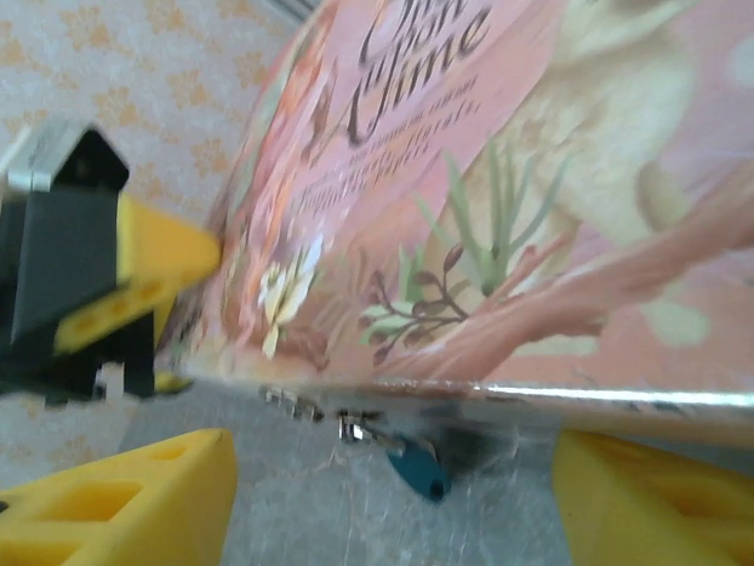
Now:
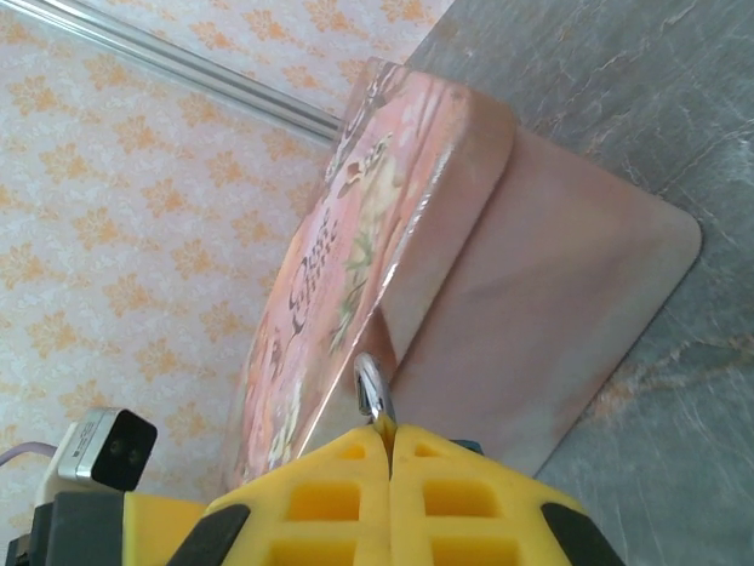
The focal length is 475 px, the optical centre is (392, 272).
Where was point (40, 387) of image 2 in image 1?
out of view
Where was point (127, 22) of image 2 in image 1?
out of view
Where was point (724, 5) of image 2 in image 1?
out of view
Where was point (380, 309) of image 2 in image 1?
moved
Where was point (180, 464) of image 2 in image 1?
hidden
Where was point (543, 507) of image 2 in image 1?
on the gripper
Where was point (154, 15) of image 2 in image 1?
out of view
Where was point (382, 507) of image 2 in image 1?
on the gripper
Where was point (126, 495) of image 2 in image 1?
moved
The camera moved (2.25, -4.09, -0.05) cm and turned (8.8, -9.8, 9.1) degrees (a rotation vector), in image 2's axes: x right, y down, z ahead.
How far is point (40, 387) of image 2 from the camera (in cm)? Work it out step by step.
In image 1: out of view, so can't triangulate
Estimated depth ≈ 57.6 cm
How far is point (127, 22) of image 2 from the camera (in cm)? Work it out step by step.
In image 1: out of view, so can't triangulate
Estimated depth ≈ 64.5 cm
